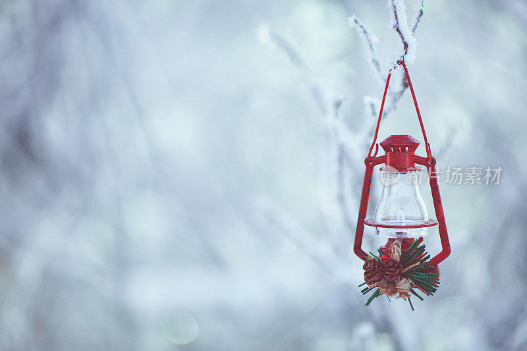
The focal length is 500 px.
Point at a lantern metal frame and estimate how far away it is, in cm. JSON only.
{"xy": [402, 165], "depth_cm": 29.0}
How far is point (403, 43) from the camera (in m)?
0.295
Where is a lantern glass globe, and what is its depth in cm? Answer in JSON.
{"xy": [400, 205], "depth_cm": 30.2}
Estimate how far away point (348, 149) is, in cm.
39.7
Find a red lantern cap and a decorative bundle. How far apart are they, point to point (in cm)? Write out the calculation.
Red lantern cap: at (400, 152), depth ≈ 29.0 cm
Decorative bundle: at (400, 272), depth ≈ 28.1 cm
Difference across the image ≈ 6.8 cm
Depth difference = 29.0 - 28.1 = 0.9 cm
Straight-line distance = √(difference across the image² + depth difference²) = √(6.8² + 0.9²) = 6.9 cm
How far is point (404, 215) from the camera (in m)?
0.300
